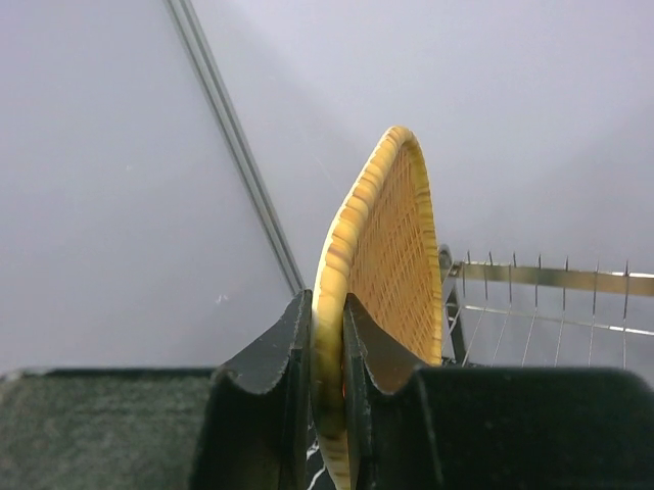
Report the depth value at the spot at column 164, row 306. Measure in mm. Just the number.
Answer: 715
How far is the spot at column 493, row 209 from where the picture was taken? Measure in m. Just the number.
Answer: 0.606
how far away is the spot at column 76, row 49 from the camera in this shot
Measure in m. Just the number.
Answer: 0.569
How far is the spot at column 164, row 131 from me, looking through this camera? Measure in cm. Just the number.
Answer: 68.7
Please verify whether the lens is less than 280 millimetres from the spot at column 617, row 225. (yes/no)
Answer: No.
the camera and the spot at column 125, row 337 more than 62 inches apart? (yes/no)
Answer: No.
